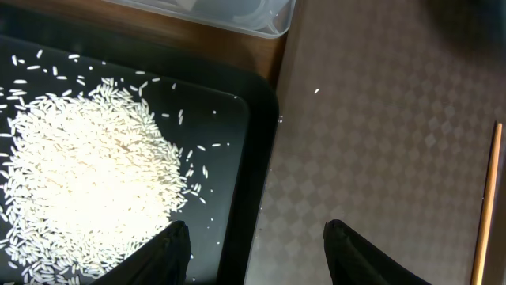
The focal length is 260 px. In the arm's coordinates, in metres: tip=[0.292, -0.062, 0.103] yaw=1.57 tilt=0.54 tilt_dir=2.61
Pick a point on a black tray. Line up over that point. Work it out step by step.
Black tray: pixel (222, 89)
Where the gripper would land: (212, 185)
Gap right in the picture ≈ 0.006 m
Gap up in the picture ≈ 0.075 m
Picture right, in the arm's axes = (cos(yaw), sin(yaw)) = (cos(1.57), sin(1.57)) = (0.001, 1.000)
Picture up, in the arm's axes = (-sin(yaw), cos(yaw)) = (-1.000, 0.001)
Move = gap right × picture right + gap up × picture up = 0.006 × (0.001, 1.000) + 0.075 × (-1.000, 0.001) = (-0.075, 0.006) m
Target = tip + move = (0.292, -0.062) + (-0.075, 0.006) = (0.217, -0.056) m
Distance to move = √((-0.075)² + 0.006²) = 0.075 m
Lined up before moving (within 0.02 m)? 0.075 ≥ 0.02, so no
